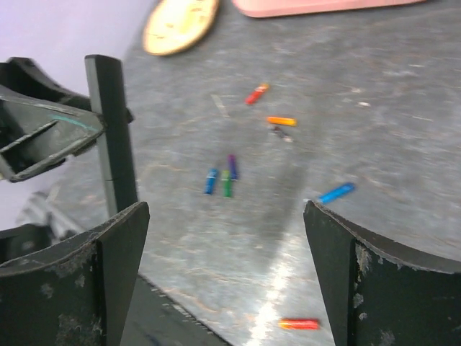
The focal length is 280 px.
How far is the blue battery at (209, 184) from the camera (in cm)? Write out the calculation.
Physical span: about 4.2 cm
Endpoints: (207, 194), (214, 168)
Span in pixels = sqrt((214 - 207)^2 + (194 - 168)^2) = 27 px
Depth = focal length * physical span / span in pixels = 280 * 4.2 / 27 = 43.6 cm
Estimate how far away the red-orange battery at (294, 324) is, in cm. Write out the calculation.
Physical span: about 4.5 cm
Endpoints: (279, 324), (318, 324)
Span in pixels = 318 - 279 = 39 px
Depth = focal length * physical span / span in pixels = 280 * 4.5 / 39 = 32.3 cm
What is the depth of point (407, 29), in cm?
37.5
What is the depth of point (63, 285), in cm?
7.4
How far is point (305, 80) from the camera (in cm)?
42.7
